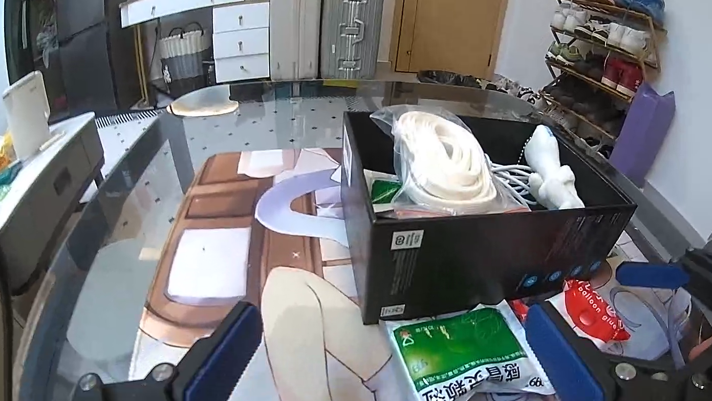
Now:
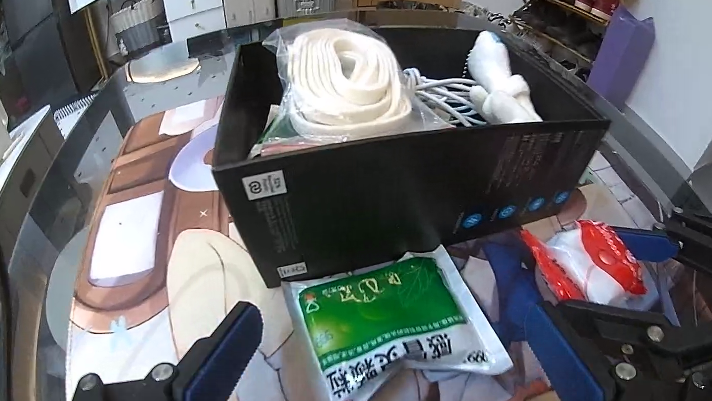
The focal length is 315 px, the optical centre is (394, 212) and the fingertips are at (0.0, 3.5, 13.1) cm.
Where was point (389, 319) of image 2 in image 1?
[472, 351]
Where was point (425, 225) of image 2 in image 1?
[495, 283]
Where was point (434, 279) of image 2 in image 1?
[502, 324]
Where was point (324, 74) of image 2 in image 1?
[434, 155]
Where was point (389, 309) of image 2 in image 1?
[471, 345]
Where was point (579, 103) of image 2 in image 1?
[613, 190]
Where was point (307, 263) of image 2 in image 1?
[406, 306]
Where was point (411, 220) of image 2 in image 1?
[487, 279]
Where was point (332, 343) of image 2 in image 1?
[427, 369]
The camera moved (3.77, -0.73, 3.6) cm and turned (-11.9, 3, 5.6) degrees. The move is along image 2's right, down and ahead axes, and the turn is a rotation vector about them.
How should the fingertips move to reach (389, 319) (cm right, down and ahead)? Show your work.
In image 1: (472, 351)
Lens distortion: too large to triangulate
Estimated depth ~ 11.8 cm
Right of the camera ~ -0.2 cm
Down from the camera ~ 4.2 cm
Offset = (right, down, depth) - fingertips = (-0.2, 4.2, 11.8) - (0.0, 3.5, 13.1) = (-0.2, 0.7, -1.3) cm
Would the fingertips close on that exact spot? yes
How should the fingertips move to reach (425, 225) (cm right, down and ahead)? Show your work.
In image 1: (495, 283)
Lens distortion: too large to triangulate
Estimated depth ~ 13.6 cm
Right of the camera = (x - centre x) * depth / focal length = (425 - 394) * 13.6 / 315 = 1.3 cm
Down from the camera = (y - centre y) * depth / focal length = (225 - 212) * 13.6 / 315 = 0.6 cm
Offset = (right, down, depth) - fingertips = (1.3, 0.6, 13.6) - (0.0, 3.5, 13.1) = (1.3, -2.9, 0.5) cm
Would the fingertips close on that exact spot? no
